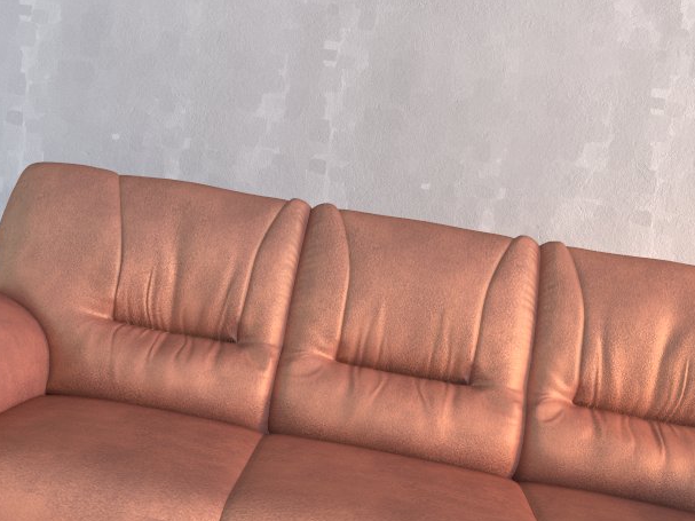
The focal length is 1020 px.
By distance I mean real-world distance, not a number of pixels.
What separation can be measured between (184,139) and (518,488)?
1.75 metres

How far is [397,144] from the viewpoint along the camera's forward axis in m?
3.35

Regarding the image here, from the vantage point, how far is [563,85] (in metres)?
3.31

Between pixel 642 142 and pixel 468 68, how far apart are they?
598mm

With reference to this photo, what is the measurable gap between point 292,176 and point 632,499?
160 centimetres

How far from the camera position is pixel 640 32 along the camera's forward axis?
10.8ft

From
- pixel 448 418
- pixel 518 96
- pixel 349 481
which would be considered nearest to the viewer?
pixel 349 481

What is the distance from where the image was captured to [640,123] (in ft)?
10.9

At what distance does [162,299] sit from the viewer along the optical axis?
2.36 m

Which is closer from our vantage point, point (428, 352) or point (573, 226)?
point (428, 352)

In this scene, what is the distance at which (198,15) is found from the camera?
335 cm

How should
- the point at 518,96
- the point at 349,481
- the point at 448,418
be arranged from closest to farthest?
1. the point at 349,481
2. the point at 448,418
3. the point at 518,96

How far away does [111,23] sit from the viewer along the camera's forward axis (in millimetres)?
3361

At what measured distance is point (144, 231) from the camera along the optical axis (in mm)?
2369

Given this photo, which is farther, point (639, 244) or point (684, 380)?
point (639, 244)

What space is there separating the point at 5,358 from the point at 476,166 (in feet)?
5.85

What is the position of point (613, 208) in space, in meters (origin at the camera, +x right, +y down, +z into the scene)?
(0.85, -0.17, 3.33)

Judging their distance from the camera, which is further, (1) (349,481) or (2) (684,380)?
(2) (684,380)

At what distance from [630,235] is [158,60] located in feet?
5.39

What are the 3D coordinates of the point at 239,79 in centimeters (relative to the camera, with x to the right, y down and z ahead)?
(-36, -60, 336)

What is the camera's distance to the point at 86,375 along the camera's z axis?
2.25m

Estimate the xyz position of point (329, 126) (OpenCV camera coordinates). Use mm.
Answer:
(-61, -442, 3351)

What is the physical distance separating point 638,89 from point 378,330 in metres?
1.48
